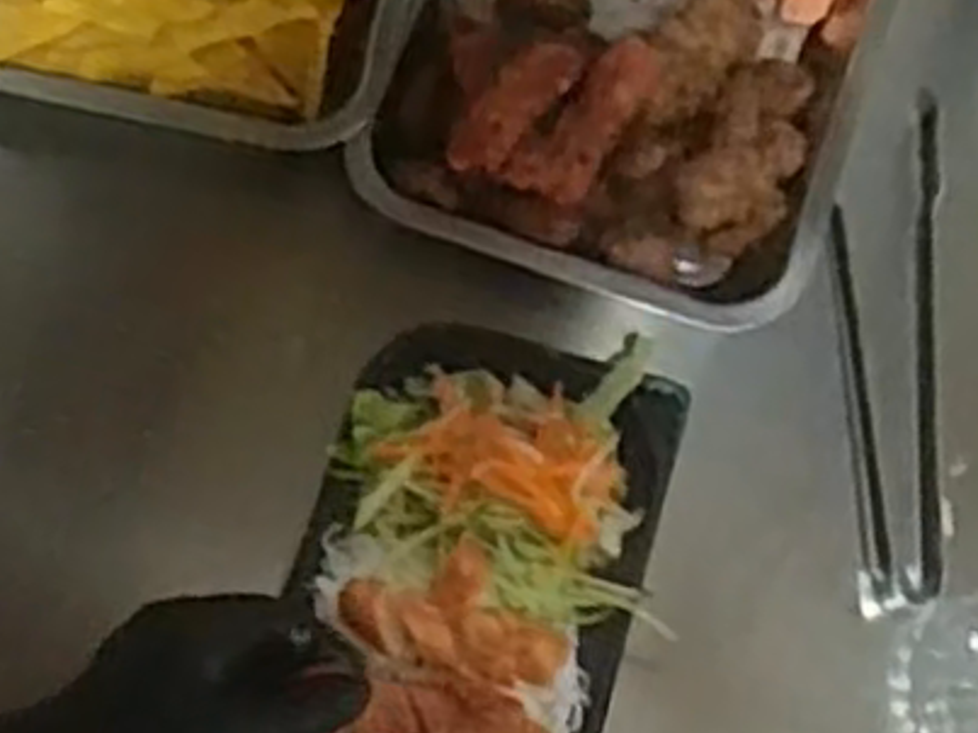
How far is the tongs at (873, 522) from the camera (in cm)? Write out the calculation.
Endpoints: (919, 100), (926, 603)
True size: about 22.1 cm
Size in pixels = sqrt((926 - 919)^2 + (603 - 100)^2) = 503 px
Focal length: about 1510 px
Distance = focal length * true size / size in pixels = 1510 * 22.1 / 503 = 66.3 cm
